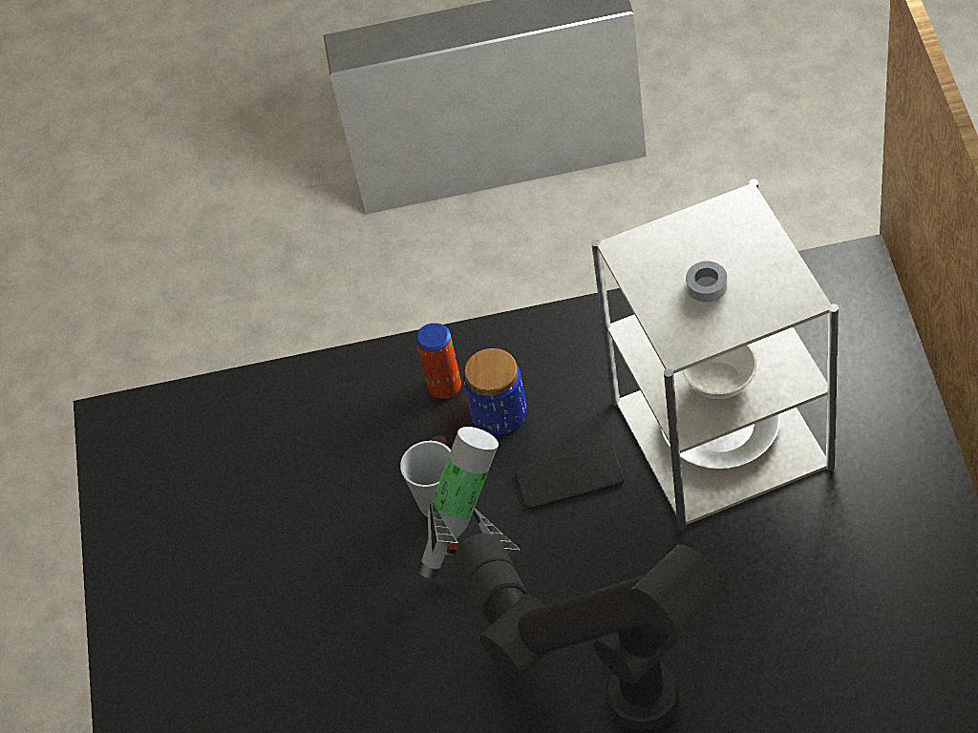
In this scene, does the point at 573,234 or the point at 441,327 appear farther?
the point at 573,234

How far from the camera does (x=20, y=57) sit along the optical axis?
508.8 cm

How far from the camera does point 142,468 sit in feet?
10.744

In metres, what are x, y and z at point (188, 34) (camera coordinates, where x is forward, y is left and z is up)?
(5.065, 0.719, 0.794)

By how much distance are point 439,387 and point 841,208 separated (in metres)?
1.555

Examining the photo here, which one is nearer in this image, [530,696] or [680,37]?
[530,696]

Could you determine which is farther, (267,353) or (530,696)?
(267,353)

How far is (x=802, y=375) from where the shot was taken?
2.988m

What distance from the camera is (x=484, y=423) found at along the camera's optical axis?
320.8 cm

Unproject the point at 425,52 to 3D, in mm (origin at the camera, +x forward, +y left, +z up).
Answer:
(4309, 129, 639)

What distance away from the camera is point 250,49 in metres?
5.012

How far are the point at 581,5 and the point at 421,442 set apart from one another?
1522 millimetres

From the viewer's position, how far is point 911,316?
3269 millimetres

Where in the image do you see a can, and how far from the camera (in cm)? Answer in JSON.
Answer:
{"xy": [438, 360], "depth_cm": 319.7}

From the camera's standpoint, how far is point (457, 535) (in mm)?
3023

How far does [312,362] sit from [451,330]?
0.738 ft

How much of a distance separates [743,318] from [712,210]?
19.3cm

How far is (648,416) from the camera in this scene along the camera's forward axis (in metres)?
3.210

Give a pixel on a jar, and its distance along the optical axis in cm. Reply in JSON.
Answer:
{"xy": [495, 391], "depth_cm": 314.0}
